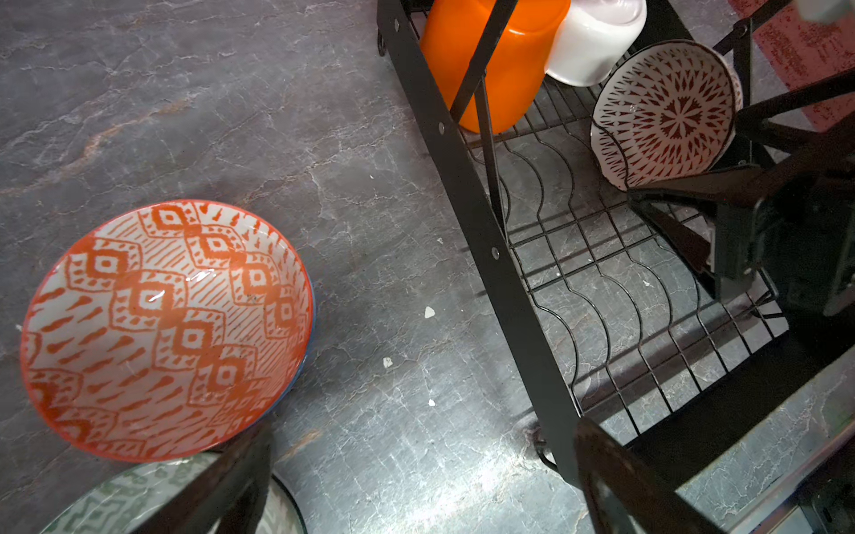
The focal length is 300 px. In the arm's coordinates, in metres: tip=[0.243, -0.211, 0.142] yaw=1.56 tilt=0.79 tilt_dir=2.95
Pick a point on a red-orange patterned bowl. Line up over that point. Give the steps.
Red-orange patterned bowl: pixel (161, 328)
Going straight down, the gripper lands at: (387, 399)
Offset right in the image ≈ -0.137 m
Offset up in the image ≈ 0.042 m
Image right, in the arm's axes = (cos(yaw), sin(yaw)) = (cos(1.56), sin(1.56)) = (0.011, 1.000)
Image up, in the arm's axes = (-sin(yaw), cos(yaw)) = (-1.000, 0.011)
Move = offset right × image right + offset up × image up = -0.137 × (0.011, 1.000) + 0.042 × (-1.000, 0.011) = (-0.044, -0.137) m
New position = tip + move = (0.243, -0.211) + (-0.044, -0.137) = (0.199, -0.348) m
Length of the move = √((-0.044)² + (-0.137)²) = 0.144 m
Lined up to begin with (within 0.02 m)? 0.144 ≥ 0.02, so no
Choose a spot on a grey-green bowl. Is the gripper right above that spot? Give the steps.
Grey-green bowl: pixel (120, 504)
Going straight down, the gripper lands at: (387, 399)
Offset right in the image ≈ -0.122 m
Offset up in the image ≈ -0.033 m
Image right, in the arm's axes = (cos(yaw), sin(yaw)) = (cos(1.56), sin(1.56)) = (0.011, 1.000)
Image up, in the arm's axes = (-sin(yaw), cos(yaw)) = (-1.000, 0.011)
Move = offset right × image right + offset up × image up = -0.122 × (0.011, 1.000) + (-0.033) × (-1.000, 0.011) = (0.032, -0.122) m
New position = tip + move = (0.243, -0.211) + (0.032, -0.122) = (0.275, -0.333) m
Length of the move = √(0.032² + (-0.122)²) = 0.126 m
Lined up (within 0.02 m)? 0.126 ≥ 0.02, so no
